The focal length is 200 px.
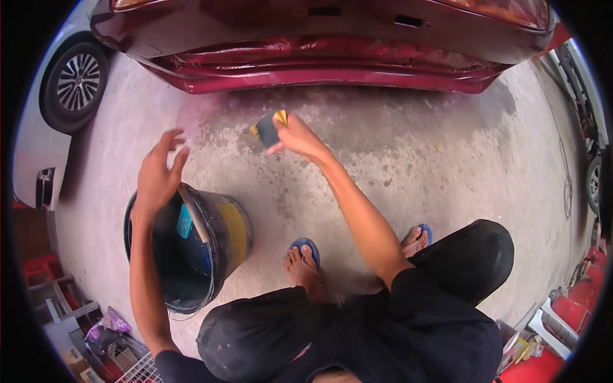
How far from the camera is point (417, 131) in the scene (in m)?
0.619

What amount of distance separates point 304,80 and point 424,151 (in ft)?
1.569

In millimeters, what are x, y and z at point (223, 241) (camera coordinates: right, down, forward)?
(-179, 93, 362)

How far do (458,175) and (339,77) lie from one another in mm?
582

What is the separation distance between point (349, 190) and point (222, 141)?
53.2 centimetres

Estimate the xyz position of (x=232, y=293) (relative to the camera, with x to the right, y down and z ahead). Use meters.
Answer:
(-0.303, 0.374, 0.642)

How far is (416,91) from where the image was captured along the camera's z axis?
62.0 centimetres

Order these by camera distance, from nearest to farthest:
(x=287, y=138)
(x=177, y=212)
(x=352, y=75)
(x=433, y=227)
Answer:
1. (x=287, y=138)
2. (x=352, y=75)
3. (x=177, y=212)
4. (x=433, y=227)

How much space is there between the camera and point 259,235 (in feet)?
2.106

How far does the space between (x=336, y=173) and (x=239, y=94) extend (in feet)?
1.836

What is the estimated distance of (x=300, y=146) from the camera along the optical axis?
33.7 cm

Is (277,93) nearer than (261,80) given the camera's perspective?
No

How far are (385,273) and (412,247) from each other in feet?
0.977

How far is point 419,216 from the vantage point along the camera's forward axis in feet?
2.019

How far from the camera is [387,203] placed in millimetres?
622

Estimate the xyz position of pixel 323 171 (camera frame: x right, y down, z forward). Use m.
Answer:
(0.021, -0.042, 0.344)

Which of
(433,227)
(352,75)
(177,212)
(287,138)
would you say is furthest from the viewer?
(433,227)

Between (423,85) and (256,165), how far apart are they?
57.6 cm

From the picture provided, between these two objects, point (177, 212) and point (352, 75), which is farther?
point (177, 212)

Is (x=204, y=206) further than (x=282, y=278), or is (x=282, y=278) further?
(x=282, y=278)

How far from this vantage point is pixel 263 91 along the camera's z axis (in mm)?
641

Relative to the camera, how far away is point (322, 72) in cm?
40.9

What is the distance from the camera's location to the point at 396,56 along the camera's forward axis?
0.318 m
